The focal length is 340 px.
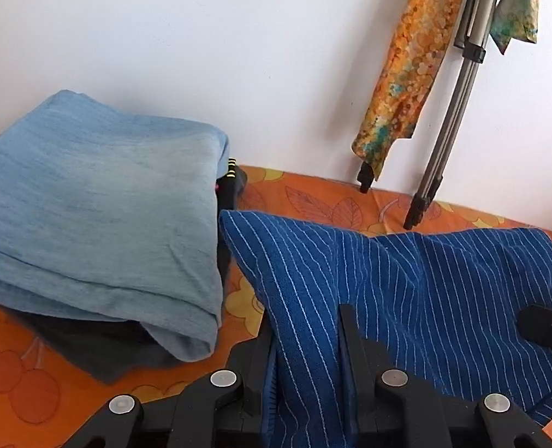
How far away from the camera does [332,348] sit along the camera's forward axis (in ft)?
0.326

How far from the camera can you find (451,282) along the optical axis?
0.156m

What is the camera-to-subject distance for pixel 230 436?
0.221 ft

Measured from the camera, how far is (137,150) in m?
0.314

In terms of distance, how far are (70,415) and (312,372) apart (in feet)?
0.720

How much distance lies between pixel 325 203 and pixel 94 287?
1.062 feet

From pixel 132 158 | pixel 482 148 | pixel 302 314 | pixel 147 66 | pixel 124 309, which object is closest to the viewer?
pixel 302 314

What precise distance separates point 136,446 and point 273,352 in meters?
0.049

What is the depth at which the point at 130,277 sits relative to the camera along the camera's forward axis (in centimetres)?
19.8

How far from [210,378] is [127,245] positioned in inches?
6.55

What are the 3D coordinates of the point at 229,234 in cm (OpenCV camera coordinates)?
(-1.8, 0.4, 13.1)

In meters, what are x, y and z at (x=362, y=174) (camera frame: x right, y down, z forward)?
(0.125, -0.072, 0.473)

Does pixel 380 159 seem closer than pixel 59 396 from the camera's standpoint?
No

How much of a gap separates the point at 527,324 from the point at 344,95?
36.8 centimetres

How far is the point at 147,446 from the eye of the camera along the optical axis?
0.216 ft

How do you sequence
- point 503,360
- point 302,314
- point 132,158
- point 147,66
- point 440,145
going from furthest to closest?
point 147,66, point 440,145, point 132,158, point 503,360, point 302,314

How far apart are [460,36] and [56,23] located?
54.1 centimetres

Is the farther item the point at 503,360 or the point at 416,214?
the point at 416,214

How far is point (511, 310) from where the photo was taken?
0.462 feet

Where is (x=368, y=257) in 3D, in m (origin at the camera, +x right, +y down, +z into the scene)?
(0.042, 0.015, 0.148)

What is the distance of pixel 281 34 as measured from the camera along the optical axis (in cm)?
37.1

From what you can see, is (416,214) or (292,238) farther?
(416,214)

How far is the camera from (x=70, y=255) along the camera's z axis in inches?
8.11
